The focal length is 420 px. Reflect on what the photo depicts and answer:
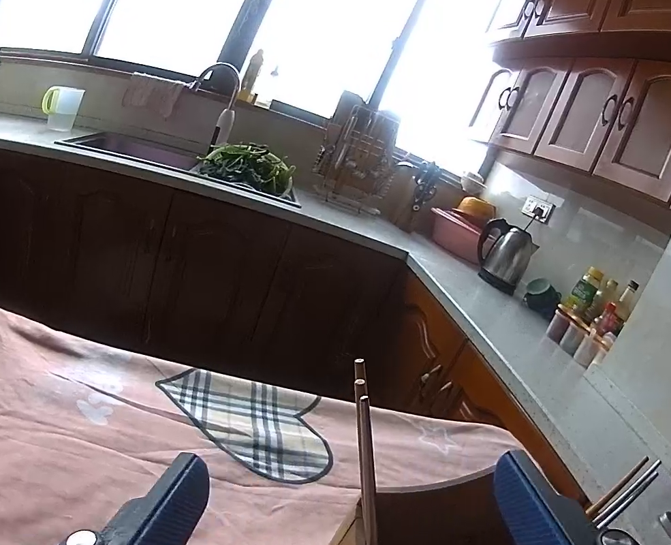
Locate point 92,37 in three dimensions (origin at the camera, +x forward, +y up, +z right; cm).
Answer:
(147.3, 112.7, -109.1)

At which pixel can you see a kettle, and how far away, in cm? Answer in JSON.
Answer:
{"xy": [508, 249], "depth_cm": 137.7}

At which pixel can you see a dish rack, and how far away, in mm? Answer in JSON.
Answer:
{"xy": [362, 161], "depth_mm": 1549}

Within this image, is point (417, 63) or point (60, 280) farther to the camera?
point (417, 63)

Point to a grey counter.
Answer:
[539,338]

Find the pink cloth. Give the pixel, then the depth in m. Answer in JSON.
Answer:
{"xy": [28, 440], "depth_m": 0.266}

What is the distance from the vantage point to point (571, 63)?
115.7cm

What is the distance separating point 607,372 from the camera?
82.1 centimetres

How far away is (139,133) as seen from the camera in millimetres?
1502

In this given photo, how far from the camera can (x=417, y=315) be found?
1121mm

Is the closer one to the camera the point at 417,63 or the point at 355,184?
the point at 355,184

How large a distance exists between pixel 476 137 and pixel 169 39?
141.2 cm

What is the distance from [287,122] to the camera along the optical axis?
1.615m

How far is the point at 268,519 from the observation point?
12.02 inches

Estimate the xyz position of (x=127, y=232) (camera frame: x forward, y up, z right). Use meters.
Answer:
(1.129, 0.136, -0.608)

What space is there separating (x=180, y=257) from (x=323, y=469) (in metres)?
0.949

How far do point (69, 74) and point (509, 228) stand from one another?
1851 mm

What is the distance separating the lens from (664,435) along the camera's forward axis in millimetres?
614

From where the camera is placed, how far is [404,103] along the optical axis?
6.148 feet

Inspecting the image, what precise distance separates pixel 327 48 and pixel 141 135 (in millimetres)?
884

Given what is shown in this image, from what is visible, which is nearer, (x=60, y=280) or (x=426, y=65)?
(x=60, y=280)
